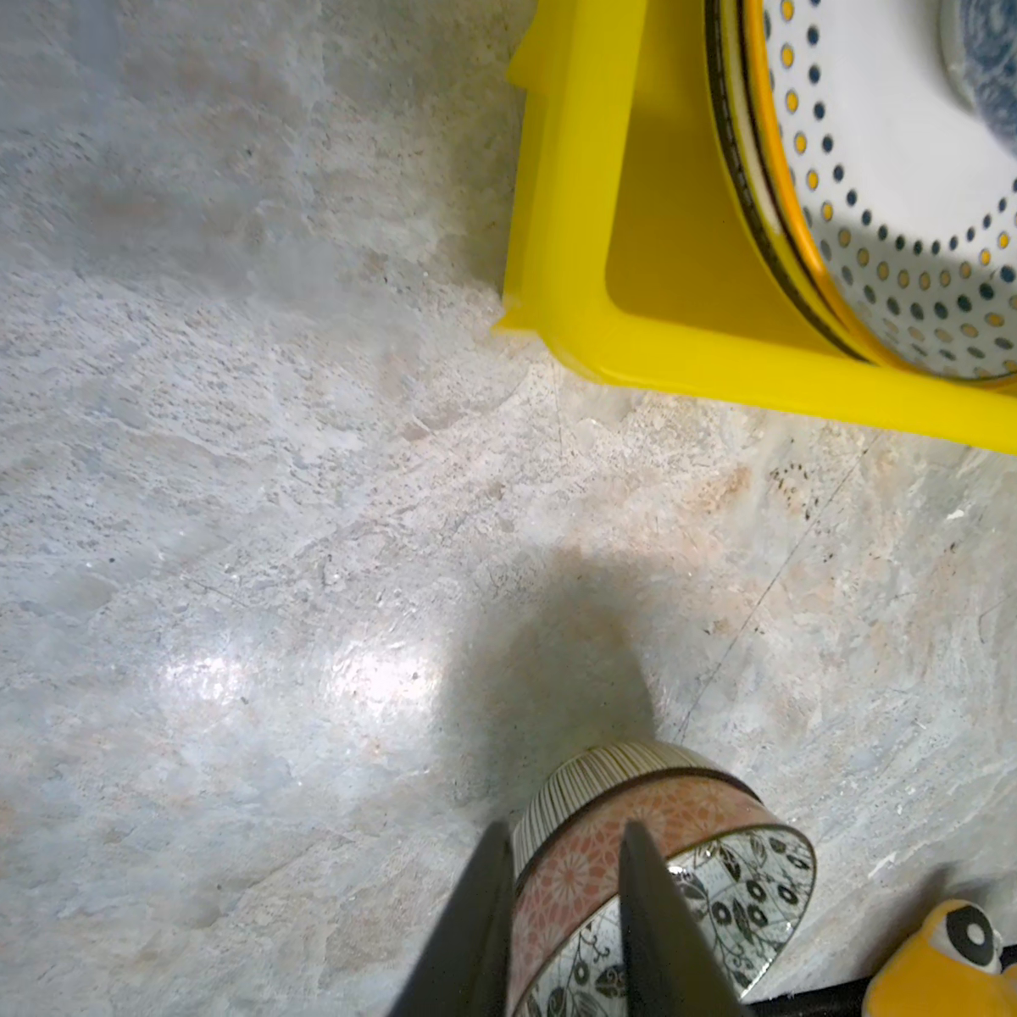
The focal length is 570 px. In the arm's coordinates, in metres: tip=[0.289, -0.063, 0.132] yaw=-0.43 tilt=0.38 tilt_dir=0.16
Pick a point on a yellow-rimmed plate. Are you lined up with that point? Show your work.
Yellow-rimmed plate: at (980, 259)
Spot straight below the gripper: (449, 582)
Error right in the picture ≈ 0.194 m
Error up in the picture ≈ 0.107 m
Picture right, in the arm's axes = (cos(yaw), sin(yaw)) = (cos(-0.43), sin(-0.43)) = (0.909, -0.417)
Picture up, in the arm's axes = (-sin(yaw), cos(yaw)) = (0.417, 0.909)
Move = error right * picture right + error up * picture up = 0.194 * (0.909, -0.417) + 0.107 * (0.417, 0.909) = (0.221, 0.016) m
New position = tip + move = (0.289, -0.063) + (0.221, 0.016) = (0.510, -0.047) m
Length of the move = sqrt(0.221^2 + 0.016^2) = 0.222 m
Lined up (within 0.02 m)? 0.222 >= 0.02, so no
